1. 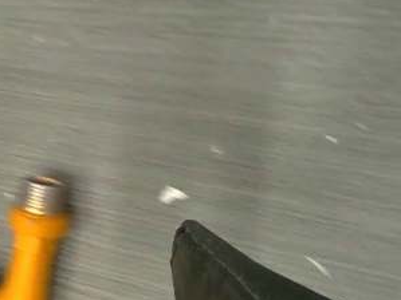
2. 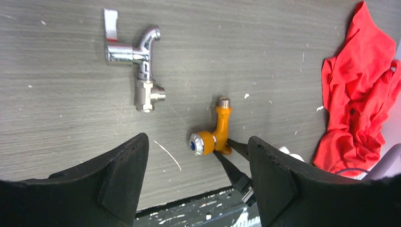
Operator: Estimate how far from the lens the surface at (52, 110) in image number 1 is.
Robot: About 10.5 inches.
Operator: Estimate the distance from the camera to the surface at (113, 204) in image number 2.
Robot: About 3.5 inches.
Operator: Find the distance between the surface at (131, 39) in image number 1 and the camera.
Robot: About 10.1 inches.
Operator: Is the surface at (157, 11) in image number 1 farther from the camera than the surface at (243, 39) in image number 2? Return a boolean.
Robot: False
